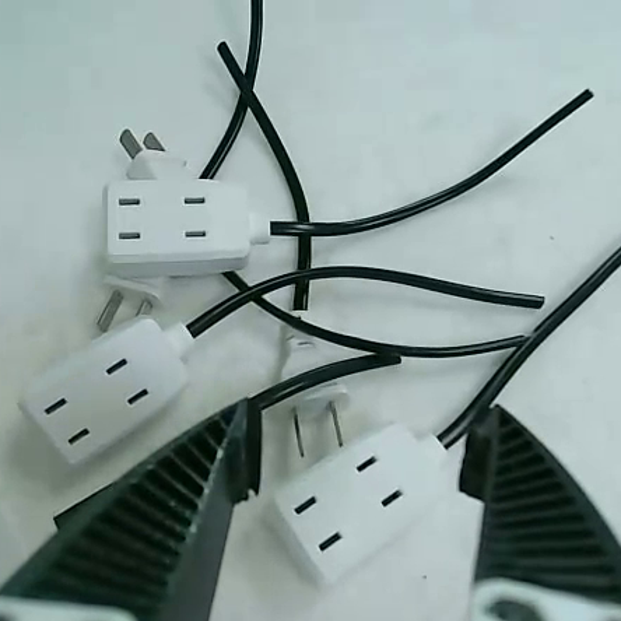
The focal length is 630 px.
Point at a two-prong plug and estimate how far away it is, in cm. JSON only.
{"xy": [323, 395], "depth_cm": 20.5}
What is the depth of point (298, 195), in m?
0.245
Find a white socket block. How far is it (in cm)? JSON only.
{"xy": [350, 497], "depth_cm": 18.3}
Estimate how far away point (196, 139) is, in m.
0.266
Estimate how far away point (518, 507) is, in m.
0.100
